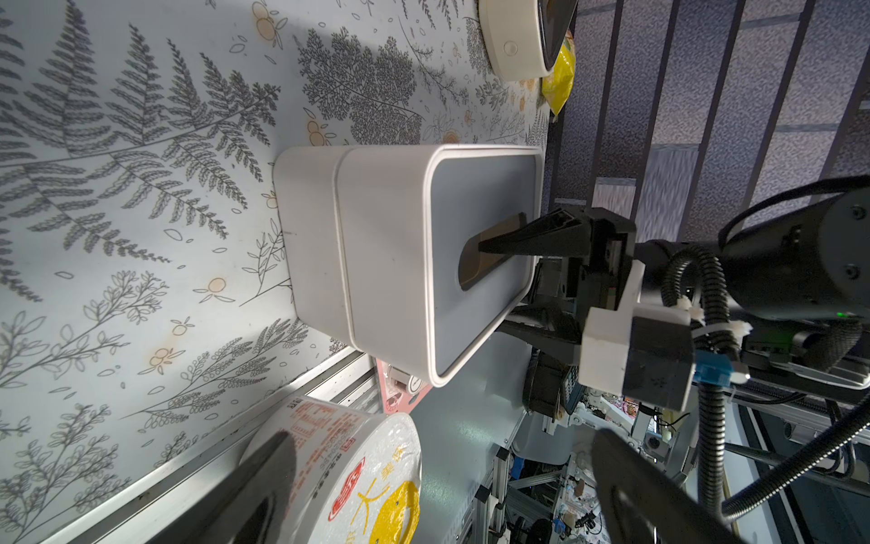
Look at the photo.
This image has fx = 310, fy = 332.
With a tolerance of 20 millimetres, is the gripper pointed at the white tissue box at (x=386, y=263)?
no
Forward gap along the approach axis between gripper tips and the white tissue box at (x=386, y=263)?
77 millimetres
